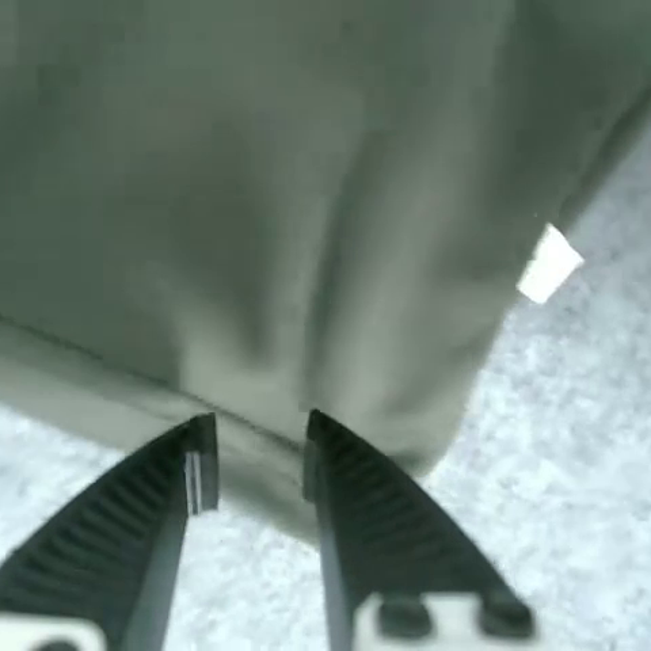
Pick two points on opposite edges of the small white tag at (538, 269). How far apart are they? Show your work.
True span ≈ 1.6 cm
Opposite edges: (518, 290), (567, 242)
Apparent span = √((567 - 518)² + (290 - 242)²) = 69 px
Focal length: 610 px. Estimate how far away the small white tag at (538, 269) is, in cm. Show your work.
Depth = focal length × true span / apparent span = 610 × 1.6 / 69 = 14.1 cm
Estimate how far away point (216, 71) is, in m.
0.116
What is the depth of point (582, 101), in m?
0.128
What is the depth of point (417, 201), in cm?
12.9
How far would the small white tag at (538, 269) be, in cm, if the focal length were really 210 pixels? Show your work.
Depth = focal length × true span / apparent span = 210 × 1.6 / 69 = 4.9 cm
